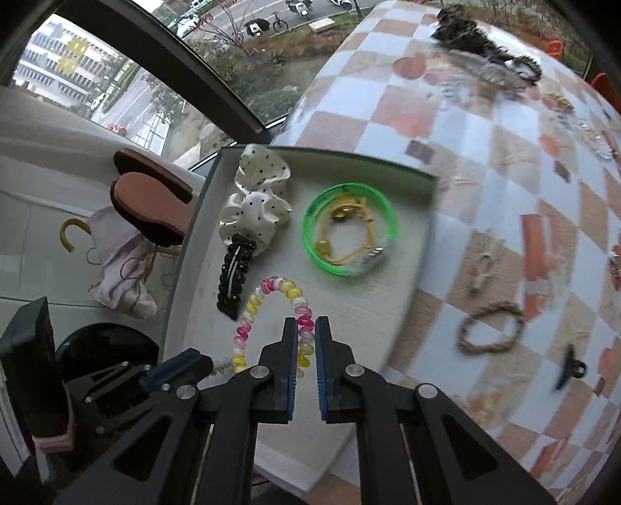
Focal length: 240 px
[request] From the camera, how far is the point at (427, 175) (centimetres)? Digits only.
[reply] 14.6
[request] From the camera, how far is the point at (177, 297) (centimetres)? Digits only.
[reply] 23.0
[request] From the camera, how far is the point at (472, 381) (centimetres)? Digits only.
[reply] 14.4
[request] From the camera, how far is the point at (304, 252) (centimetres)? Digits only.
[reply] 20.6
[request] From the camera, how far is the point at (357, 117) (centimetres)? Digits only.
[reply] 20.8
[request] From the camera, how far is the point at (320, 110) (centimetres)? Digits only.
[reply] 22.4
